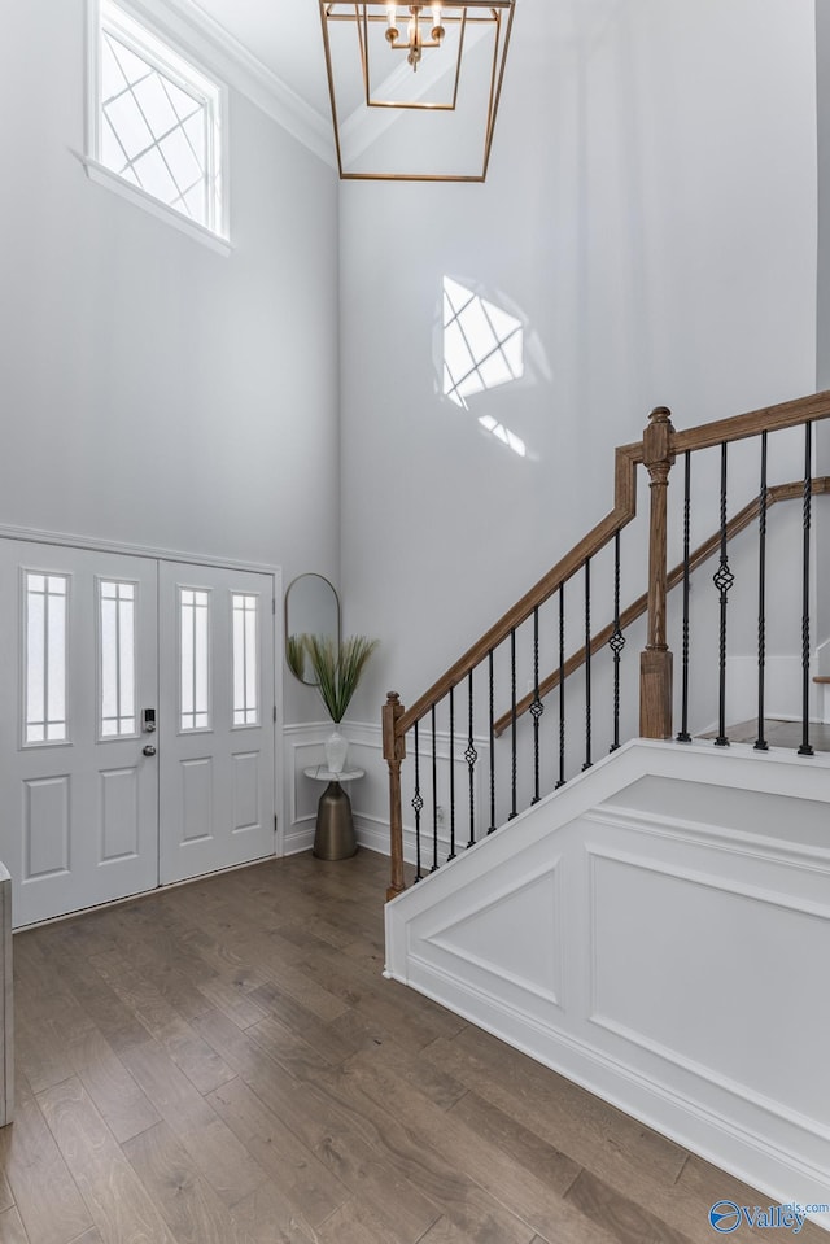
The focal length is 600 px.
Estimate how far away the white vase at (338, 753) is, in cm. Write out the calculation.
Opposite edges: (336, 727), (336, 774)
Actual size ≈ 33.3 cm
Size in the image = 774 − 727 = 47 px
Distance from the camera = focal length × actual size / size in the image = 600 × 33.3 / 47 = 425.1 cm
